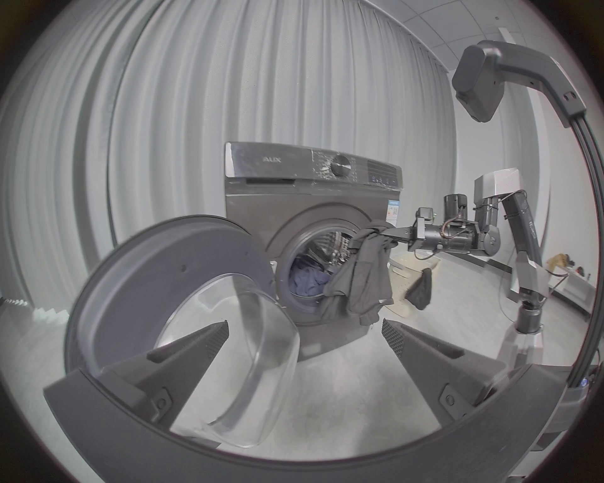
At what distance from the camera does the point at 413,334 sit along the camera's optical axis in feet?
0.222

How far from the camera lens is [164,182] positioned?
663 millimetres

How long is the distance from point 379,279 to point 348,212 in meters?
0.220

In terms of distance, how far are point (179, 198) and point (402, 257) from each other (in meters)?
1.461

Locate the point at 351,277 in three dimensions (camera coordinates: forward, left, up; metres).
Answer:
(0.428, -0.134, -0.101)

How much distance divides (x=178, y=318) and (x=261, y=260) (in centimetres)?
19.8

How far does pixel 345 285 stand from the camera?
1.395 feet

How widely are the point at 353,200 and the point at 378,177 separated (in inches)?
4.98

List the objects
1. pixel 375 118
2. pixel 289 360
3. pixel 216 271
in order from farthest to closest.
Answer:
pixel 375 118, pixel 289 360, pixel 216 271

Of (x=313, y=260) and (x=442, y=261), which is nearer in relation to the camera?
(x=313, y=260)

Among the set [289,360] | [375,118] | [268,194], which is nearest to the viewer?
[289,360]

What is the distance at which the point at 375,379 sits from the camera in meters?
0.532

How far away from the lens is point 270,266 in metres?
0.378

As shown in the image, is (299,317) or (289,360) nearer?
(289,360)

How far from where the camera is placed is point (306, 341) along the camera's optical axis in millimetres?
590

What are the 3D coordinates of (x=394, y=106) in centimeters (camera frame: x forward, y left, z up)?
(102.1, -78.1, 113.8)

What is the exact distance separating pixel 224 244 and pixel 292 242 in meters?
0.249

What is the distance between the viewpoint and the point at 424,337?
0.062 m

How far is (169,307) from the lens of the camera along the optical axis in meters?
0.130

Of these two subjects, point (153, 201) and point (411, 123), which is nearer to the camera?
point (153, 201)

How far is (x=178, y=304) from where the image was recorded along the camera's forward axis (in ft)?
0.467

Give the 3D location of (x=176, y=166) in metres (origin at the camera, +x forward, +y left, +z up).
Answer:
(0.664, 0.644, 0.383)

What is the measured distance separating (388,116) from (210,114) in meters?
1.292
